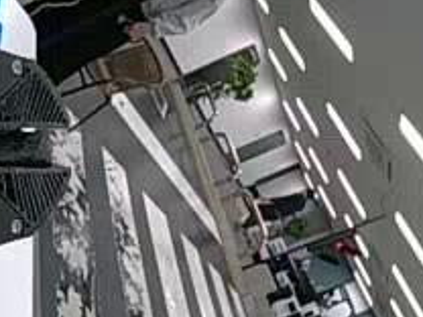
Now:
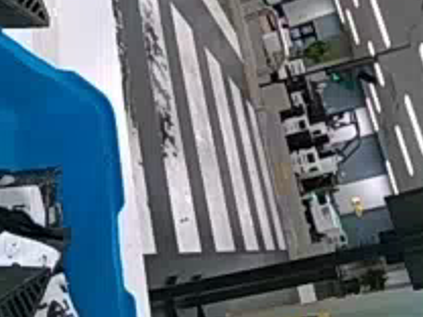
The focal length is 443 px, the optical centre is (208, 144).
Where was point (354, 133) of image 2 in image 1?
[349, 311]
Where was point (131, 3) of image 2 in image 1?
[100, 193]
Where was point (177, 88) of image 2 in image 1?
[151, 278]
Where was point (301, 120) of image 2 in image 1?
[291, 302]
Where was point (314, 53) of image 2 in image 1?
[293, 231]
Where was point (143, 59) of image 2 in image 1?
[112, 251]
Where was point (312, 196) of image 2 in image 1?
out of view
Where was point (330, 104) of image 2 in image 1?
[318, 282]
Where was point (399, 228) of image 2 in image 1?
out of view
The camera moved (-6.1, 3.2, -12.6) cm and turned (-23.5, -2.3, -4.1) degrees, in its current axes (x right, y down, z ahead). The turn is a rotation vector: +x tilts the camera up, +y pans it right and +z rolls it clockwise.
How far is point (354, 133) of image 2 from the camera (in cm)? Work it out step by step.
Same point in image 1: (349, 311)
Lens distortion: small
Without the rotation = (349, 311) rotated by (23.5, 2.3, 4.1) degrees = (353, 133)
Shift in x = 353 - 354 = -1 px, too small to triangulate
Depth by eye: about 973.1 cm
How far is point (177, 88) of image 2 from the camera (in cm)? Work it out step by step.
Same point in image 1: (151, 278)
Lens distortion: small
Without the rotation = (151, 278) rotated by (23.5, 2.3, 4.1) degrees = (168, 89)
Shift in x = 168 - 177 = -9 px, too small to triangulate
Depth by eye: about 354.9 cm
